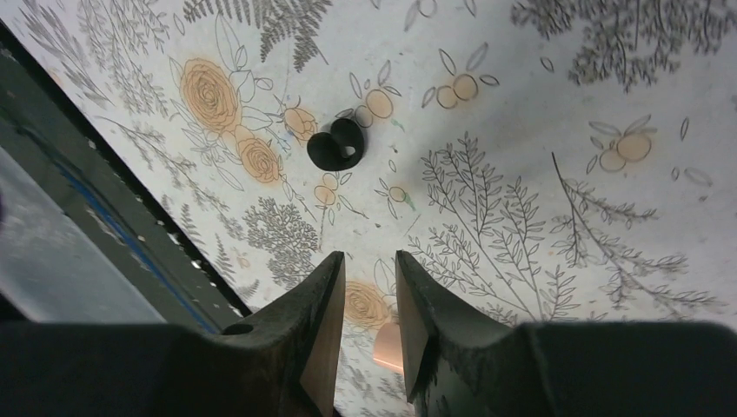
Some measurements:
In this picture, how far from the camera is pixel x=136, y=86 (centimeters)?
Looks like 21.8 centimeters.

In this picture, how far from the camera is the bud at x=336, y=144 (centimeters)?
Looks like 16.9 centimeters.

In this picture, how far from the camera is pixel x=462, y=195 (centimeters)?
Looks like 16.5 centimeters.

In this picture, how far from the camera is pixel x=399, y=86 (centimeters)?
Looks like 15.1 centimeters.

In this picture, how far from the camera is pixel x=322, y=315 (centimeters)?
Looks like 8.6 centimeters.

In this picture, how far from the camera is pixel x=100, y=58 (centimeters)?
Looks like 21.9 centimeters.

